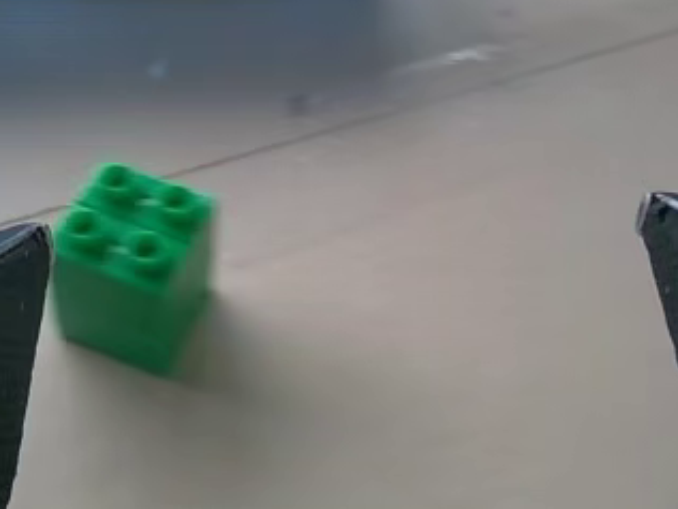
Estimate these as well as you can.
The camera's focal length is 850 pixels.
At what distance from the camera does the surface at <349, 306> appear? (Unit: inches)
8.7

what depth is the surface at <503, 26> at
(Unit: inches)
11.8

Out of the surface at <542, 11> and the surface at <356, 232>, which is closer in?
surface at <356, 232>

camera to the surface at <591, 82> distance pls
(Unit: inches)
11.3

